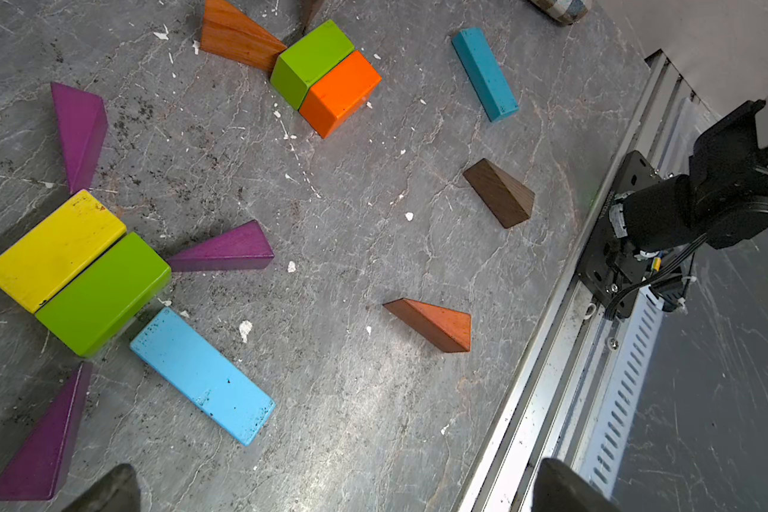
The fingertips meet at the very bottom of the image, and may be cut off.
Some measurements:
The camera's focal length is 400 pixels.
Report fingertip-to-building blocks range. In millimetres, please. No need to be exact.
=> 187
